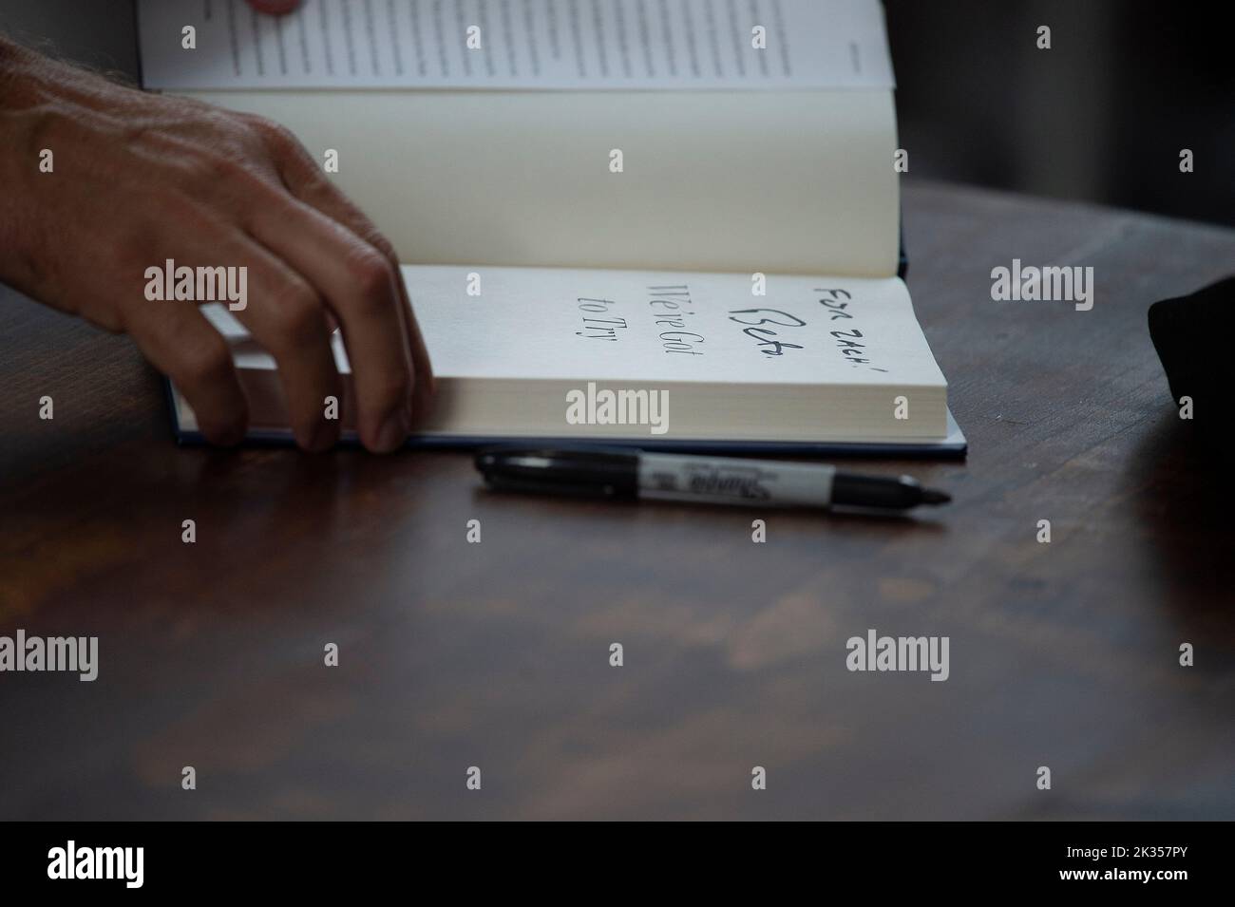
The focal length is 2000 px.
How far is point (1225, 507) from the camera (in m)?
0.580
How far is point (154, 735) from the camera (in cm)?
46.8
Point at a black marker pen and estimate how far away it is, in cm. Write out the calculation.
Pixel: (698, 481)
Edges: (476, 465), (950, 495)
Apparent size = √((950 − 476)² + (495 − 465)²) = 475 px
Actual size ≈ 13.4 cm
Depth = focal length × actual size ÷ apparent size = 2000 × 13.4 ÷ 475 = 56.4 cm
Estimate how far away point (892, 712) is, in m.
0.482
